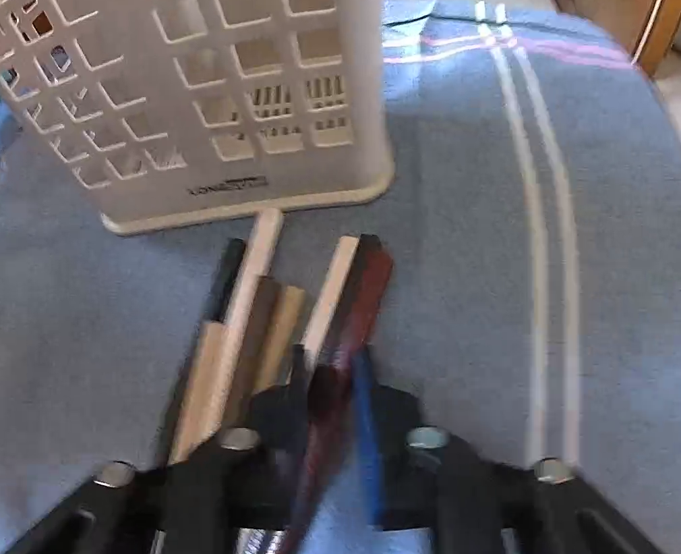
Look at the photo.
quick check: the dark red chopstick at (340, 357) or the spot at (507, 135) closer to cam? The dark red chopstick at (340, 357).
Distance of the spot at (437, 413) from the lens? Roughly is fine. 12 centimetres.
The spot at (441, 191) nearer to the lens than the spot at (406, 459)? No.
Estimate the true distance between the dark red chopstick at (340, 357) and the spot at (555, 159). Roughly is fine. 11 centimetres.
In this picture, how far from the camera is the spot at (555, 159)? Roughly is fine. 15 centimetres.
